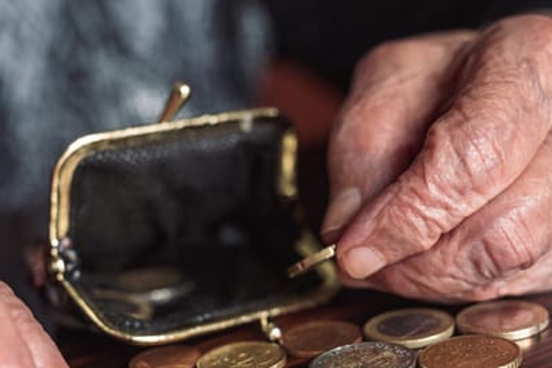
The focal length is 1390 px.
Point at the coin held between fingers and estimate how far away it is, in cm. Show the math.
Position in the image: (311, 261)
Opposite edges: (287, 273), (334, 248)
Size in the image = √((334 − 287)² + (273 − 248)²) = 53 px
True size ≈ 1.4 cm
Distance from the camera = focal length × true size / size in the image = 1390 × 1.4 / 53 = 36.7 cm
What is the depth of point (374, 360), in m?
0.327
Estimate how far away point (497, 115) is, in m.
0.345
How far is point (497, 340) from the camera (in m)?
0.331
